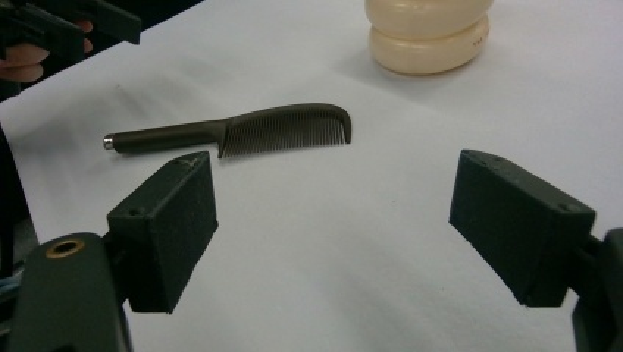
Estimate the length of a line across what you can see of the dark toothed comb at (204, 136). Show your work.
Physical size ≈ 21.6 cm
Edges: (106, 148), (350, 120)
Size in the image = √((350 - 106)² + (148 - 120)²) = 246 px
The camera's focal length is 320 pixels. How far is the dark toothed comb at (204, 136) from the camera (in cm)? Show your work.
Distance from the camera = focal length × physical size / size in the image = 320 × 21.6 / 246 = 28.1 cm
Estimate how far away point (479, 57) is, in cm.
28.1
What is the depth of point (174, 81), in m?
0.375
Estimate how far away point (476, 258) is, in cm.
16.3
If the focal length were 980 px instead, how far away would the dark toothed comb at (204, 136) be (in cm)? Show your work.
Distance from the camera = focal length × physical size / size in the image = 980 × 21.6 / 246 = 86.0 cm
